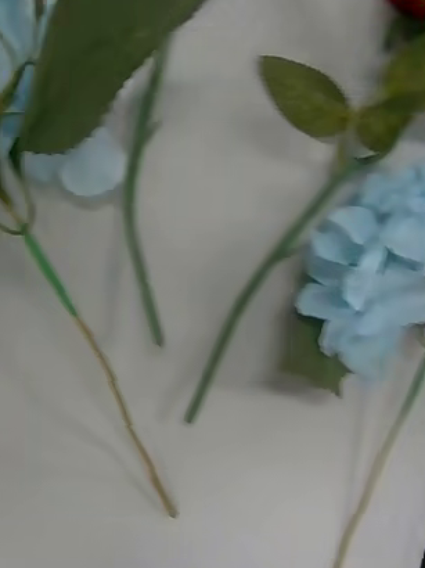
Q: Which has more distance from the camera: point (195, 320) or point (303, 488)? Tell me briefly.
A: My answer is point (303, 488).
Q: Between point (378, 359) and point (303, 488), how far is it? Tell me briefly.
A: Straight line: 123 millimetres.
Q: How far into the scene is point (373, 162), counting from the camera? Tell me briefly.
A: 319 millimetres from the camera.
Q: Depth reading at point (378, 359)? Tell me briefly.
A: Point (378, 359) sits about 277 millimetres away.
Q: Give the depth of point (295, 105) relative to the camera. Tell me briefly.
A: I'd say 296 millimetres.
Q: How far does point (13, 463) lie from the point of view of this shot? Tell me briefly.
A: The depth is 279 millimetres.
